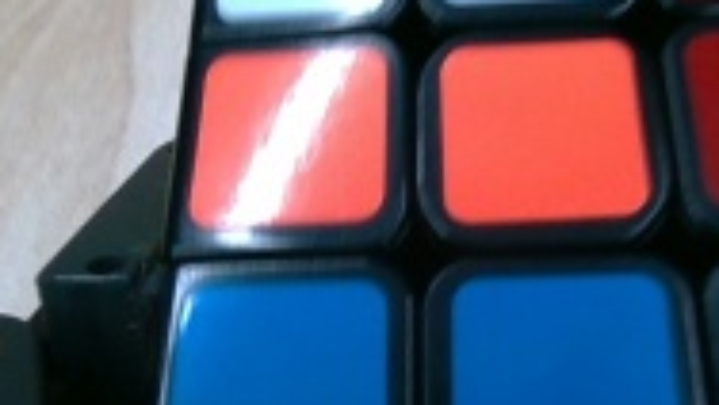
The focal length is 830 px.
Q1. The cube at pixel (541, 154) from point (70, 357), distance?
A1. ~1.9 inches.

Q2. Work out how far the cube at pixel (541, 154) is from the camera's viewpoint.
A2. ~2.3 inches.

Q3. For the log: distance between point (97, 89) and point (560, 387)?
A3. ~4.2 inches.

